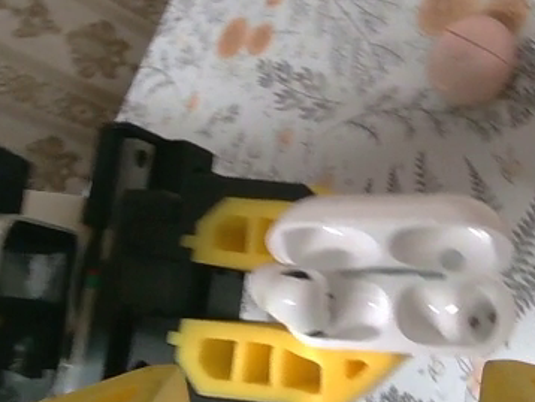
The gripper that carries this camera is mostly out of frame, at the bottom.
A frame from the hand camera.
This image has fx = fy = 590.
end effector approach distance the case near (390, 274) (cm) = 5.1
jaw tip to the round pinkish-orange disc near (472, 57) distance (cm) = 23.8
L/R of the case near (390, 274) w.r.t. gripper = right
